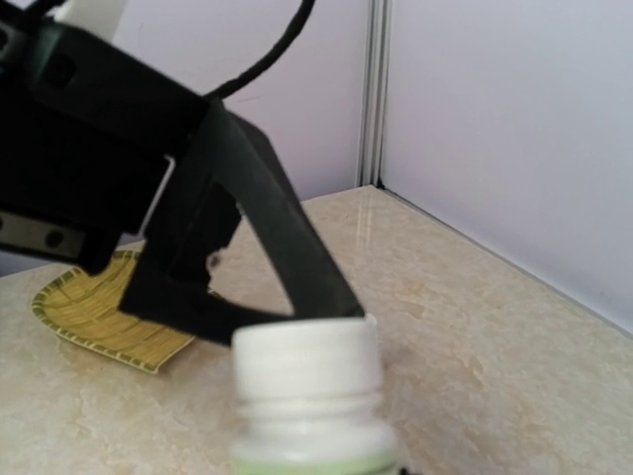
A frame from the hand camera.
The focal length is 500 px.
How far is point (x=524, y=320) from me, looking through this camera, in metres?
about 0.586 metres
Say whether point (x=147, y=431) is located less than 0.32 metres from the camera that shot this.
nope
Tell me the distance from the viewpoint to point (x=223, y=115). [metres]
about 0.136 metres
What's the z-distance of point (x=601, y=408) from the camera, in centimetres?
about 45.7 centimetres
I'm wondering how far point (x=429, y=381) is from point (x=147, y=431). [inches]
about 11.0 inches
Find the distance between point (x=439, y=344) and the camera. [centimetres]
about 54.8 centimetres
